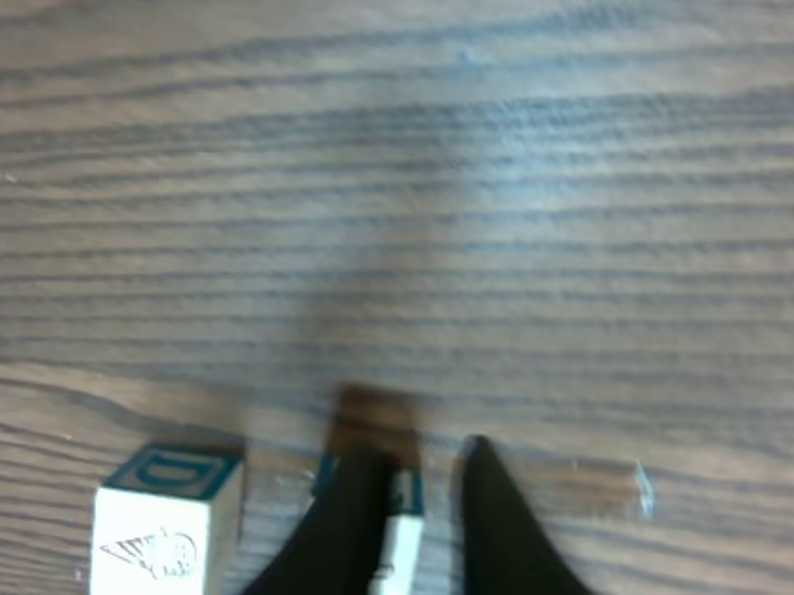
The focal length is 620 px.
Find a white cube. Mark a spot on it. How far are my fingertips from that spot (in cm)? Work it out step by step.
Where the fingertips would meet: at (399, 472), depth ~ 9.5 cm
White cube: at (167, 506), depth ~ 15.4 cm
Ahead = object depth - fingertip depth = 15.4 - 9.5 = 5.9 cm
Right of the fingertips ~ -5.9 cm
Down from the fingertips ~ 3.0 cm
Total distance = sqrt(ahead**2 + right**2 + down**2) = sqrt(5.9**2 + (-5.9)**2 + 3.0**2) = 8.9 cm
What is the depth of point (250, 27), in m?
0.17
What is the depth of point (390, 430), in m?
0.18
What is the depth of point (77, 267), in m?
0.18
